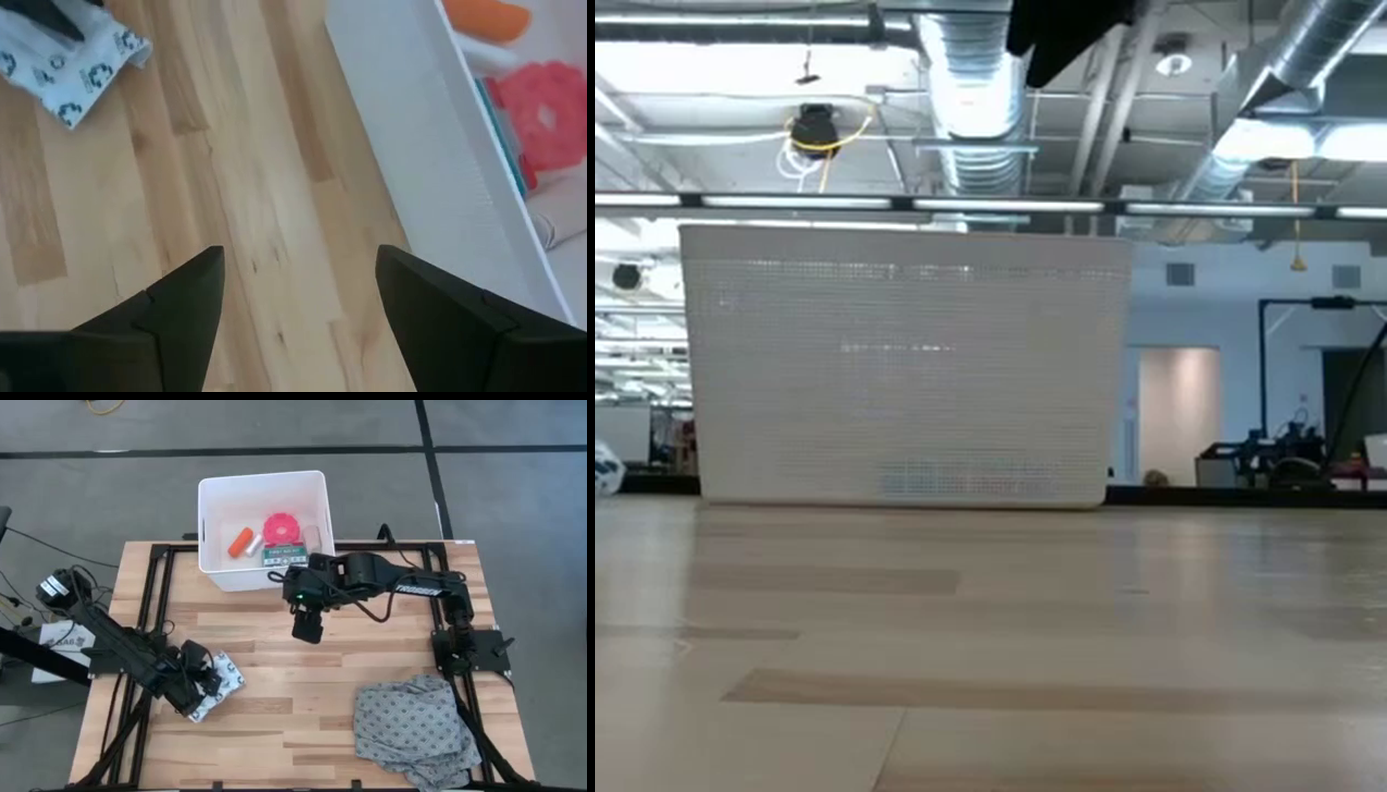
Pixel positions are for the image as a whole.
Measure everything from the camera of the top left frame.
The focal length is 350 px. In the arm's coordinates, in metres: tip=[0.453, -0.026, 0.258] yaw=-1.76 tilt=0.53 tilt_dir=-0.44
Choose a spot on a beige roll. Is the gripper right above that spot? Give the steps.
Beige roll: at (570, 207)
Going straight down, the gripper lands at: (242, 254)
Offset right in the image ≈ 0.352 m
Offset up in the image ≈ 0.048 m
Image right, in the arm's axes = (cos(yaw), sin(yaw)) = (cos(-1.76), sin(-1.76)) = (-0.188, -0.982)
Image up, in the arm's axes = (-sin(yaw), cos(yaw)) = (0.982, -0.188)
Move = offset right * image right + offset up * image up = 0.352 * (-0.188, -0.982) + 0.048 * (0.982, -0.188) = (-0.019, -0.355) m
New position = tip + move = (0.453, -0.026) + (-0.019, -0.355) = (0.434, -0.381) m
Length of the move = sqrt((-0.019)^2 + (-0.355)^2) = 0.356 m
Lined up (within 0.02 m)? 0.356 >= 0.02, so no
